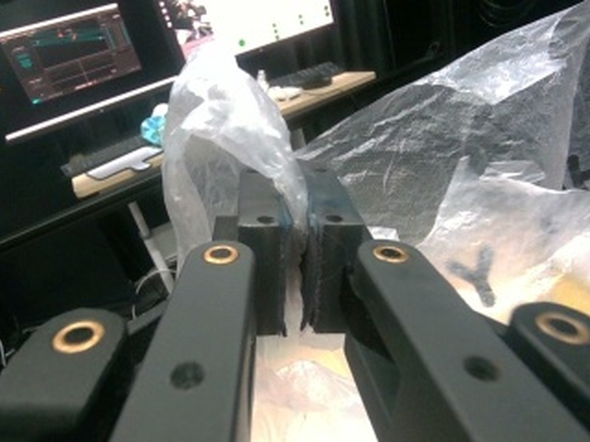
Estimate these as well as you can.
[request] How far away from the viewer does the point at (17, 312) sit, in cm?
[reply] 159 cm
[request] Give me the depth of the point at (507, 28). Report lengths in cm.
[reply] 125 cm
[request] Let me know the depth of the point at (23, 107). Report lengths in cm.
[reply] 116 cm
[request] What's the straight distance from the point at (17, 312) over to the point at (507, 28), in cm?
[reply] 208 cm
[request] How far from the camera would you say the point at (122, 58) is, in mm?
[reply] 1289 mm
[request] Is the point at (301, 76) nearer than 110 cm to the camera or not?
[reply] no
